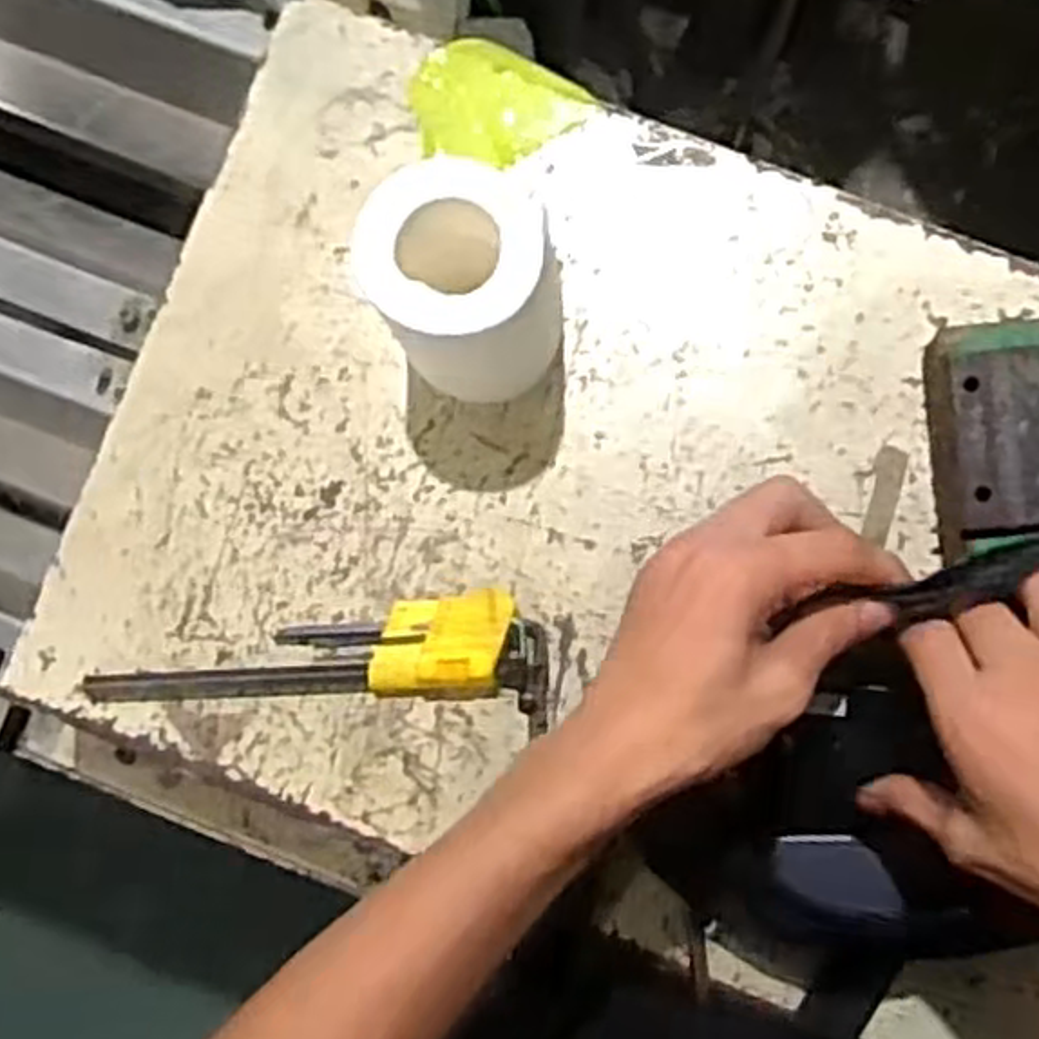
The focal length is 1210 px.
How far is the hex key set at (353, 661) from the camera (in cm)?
58.3
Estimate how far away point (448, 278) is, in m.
0.51
